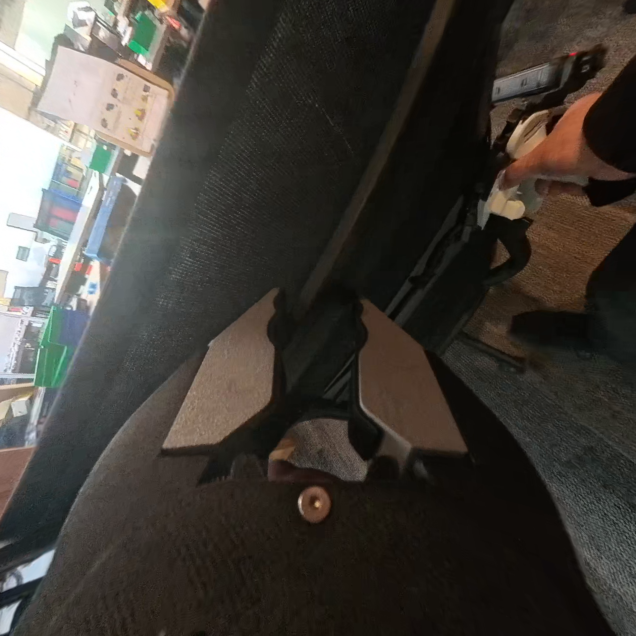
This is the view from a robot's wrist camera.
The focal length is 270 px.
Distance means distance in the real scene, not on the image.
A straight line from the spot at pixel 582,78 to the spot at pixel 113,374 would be 45.7 cm long.
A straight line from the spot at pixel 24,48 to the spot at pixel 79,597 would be 869.4 cm long.
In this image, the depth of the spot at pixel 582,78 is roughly 26.1 cm.
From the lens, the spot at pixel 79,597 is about 4.0 cm away.
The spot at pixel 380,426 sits 6.8 cm from the camera.
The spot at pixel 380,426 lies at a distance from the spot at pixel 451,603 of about 3.2 cm.
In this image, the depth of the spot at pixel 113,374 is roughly 11.9 cm.
